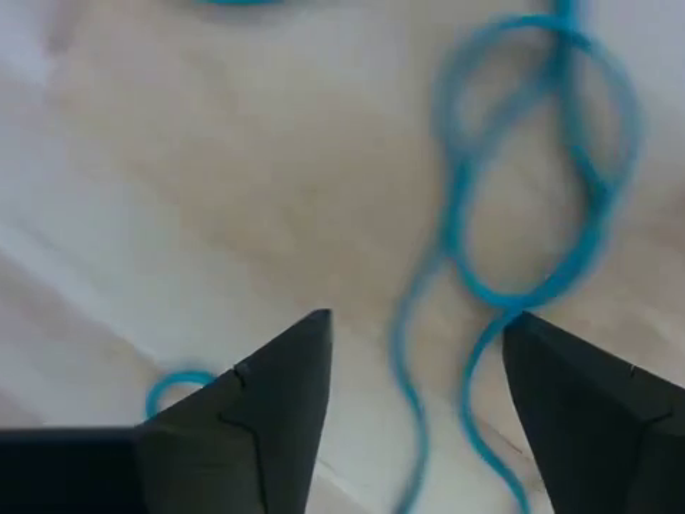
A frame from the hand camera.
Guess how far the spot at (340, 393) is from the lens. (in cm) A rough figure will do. It's about 12 centimetres away.
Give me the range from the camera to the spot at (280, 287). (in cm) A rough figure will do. Around 11 centimetres.
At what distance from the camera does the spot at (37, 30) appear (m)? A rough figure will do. It's 0.10 metres away.
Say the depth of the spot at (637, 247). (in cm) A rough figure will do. Close to 9 centimetres.
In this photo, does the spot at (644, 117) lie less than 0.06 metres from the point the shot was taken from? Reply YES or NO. NO
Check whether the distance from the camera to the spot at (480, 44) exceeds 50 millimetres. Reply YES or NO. YES
